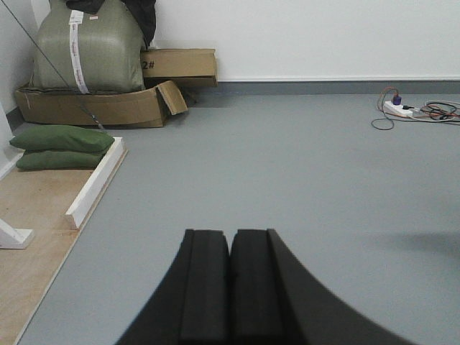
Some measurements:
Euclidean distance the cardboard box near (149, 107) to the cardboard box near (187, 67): 38.6 centimeters.
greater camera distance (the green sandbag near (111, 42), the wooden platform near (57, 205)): The green sandbag.
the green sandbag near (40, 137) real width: 12.5 centimeters.
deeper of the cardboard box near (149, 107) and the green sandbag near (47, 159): The cardboard box.
